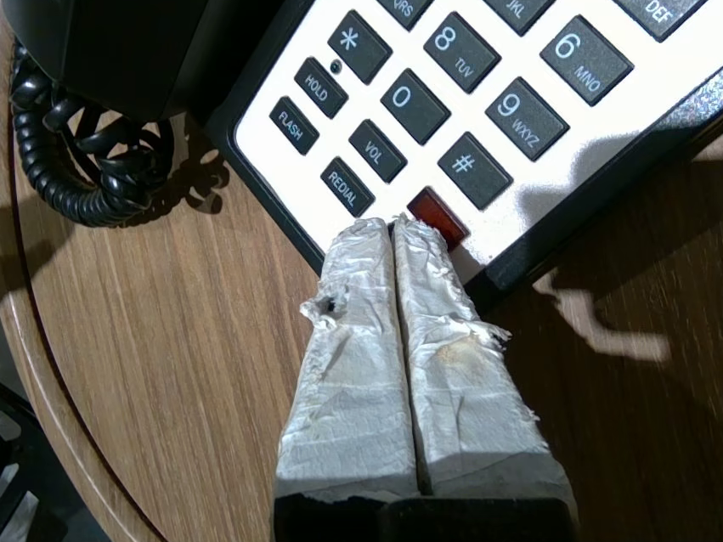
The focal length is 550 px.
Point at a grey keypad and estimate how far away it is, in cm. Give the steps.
Pixel: (459, 49)
Edge pixels: (437, 29), (484, 75)
Apparent size = √((484 − 437)² + (75 − 29)²) = 66 px
Physical size ≈ 1.4 cm
Depth = focal length × physical size ÷ apparent size = 550 × 1.4 ÷ 66 = 11.7 cm
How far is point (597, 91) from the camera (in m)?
0.103
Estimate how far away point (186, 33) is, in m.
0.127
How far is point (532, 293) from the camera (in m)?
0.154
